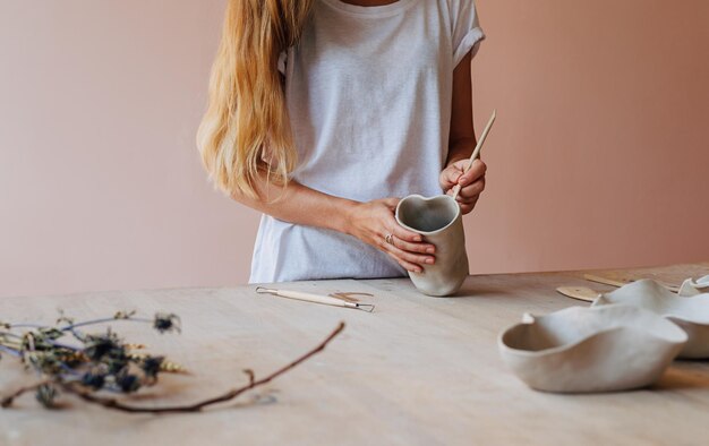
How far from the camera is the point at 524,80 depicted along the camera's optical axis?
339 centimetres

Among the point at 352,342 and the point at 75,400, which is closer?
the point at 75,400

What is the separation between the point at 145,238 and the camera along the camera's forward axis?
9.25ft

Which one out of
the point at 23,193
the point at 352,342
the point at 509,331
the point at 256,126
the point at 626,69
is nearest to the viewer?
the point at 509,331

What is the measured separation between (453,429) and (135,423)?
26cm

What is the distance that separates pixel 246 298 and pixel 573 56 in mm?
2600

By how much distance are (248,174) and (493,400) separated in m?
0.85

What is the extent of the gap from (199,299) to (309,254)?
1.24 feet

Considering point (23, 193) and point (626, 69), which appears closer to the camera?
point (23, 193)

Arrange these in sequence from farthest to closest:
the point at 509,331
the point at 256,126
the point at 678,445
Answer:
the point at 256,126 > the point at 509,331 > the point at 678,445

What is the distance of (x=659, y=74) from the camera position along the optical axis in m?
3.67

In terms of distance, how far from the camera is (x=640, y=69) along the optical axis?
3627 millimetres

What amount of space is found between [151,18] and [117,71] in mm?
205

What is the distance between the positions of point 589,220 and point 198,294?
8.66ft

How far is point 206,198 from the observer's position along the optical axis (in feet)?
9.43

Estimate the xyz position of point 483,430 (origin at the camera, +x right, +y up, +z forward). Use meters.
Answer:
(0.11, -0.17, 0.71)

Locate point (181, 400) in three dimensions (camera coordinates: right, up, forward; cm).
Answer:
(-16, -16, 77)

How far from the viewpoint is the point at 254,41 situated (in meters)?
1.51

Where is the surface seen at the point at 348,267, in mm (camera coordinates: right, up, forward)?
(-12, -83, 1583)

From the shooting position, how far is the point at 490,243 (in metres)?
3.41

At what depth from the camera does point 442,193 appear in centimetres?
162

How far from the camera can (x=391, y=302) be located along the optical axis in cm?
126

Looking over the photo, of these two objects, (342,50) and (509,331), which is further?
(342,50)
